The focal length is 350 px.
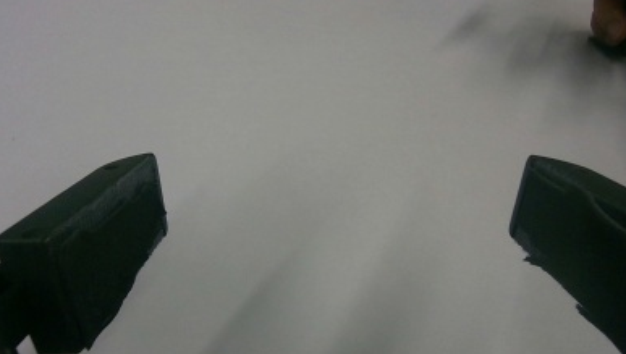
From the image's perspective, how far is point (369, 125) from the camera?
207 millimetres

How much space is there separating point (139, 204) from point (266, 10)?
0.26 metres

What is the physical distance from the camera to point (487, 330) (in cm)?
13.3

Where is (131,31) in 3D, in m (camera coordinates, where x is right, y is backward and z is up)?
(-0.127, -0.245, 0.102)

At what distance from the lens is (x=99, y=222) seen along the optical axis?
2.57 inches

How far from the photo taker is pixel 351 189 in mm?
172

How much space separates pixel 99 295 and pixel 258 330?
7.0 centimetres

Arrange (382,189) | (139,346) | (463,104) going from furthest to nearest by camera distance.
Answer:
(463,104) → (382,189) → (139,346)

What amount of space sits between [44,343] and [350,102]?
19.0 cm

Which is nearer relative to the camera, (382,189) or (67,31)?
(382,189)

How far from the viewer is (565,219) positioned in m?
0.07

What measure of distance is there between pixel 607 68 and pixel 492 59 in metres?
0.10

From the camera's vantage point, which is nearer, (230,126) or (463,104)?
(230,126)

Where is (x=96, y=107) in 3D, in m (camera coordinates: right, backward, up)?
(-0.117, -0.189, 0.038)

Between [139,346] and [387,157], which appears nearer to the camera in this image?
[139,346]

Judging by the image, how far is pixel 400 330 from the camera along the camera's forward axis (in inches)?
5.06

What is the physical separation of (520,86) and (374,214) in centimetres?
17.3

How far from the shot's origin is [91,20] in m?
0.25

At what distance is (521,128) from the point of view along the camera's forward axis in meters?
0.22

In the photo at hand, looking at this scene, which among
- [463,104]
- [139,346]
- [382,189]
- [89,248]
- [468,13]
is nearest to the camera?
[89,248]

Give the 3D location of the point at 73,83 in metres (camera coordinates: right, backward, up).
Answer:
(-0.137, -0.200, 0.054)

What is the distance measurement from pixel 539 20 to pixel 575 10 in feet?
0.21

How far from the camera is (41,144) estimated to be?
0.545 feet
